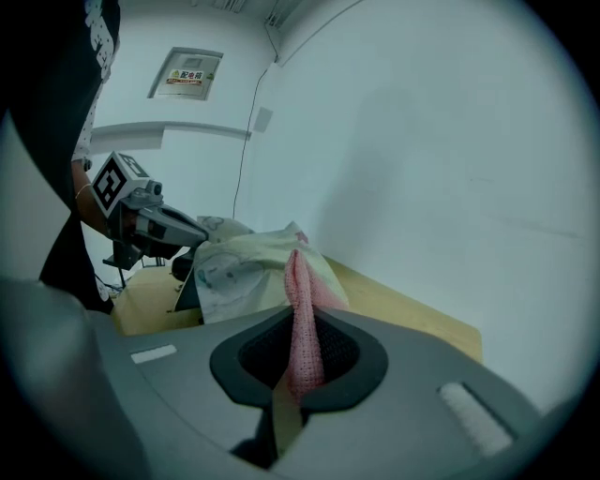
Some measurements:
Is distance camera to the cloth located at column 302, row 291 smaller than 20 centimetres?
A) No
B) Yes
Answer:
B)
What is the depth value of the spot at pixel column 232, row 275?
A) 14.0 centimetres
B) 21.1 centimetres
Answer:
A)
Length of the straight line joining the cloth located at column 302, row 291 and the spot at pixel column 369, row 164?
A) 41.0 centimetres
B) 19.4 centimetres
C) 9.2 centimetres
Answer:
A)
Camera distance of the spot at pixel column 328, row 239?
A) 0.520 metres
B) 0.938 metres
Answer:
A)
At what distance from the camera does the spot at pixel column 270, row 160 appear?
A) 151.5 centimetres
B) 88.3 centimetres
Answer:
B)
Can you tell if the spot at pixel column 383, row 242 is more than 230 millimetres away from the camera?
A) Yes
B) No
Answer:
A)
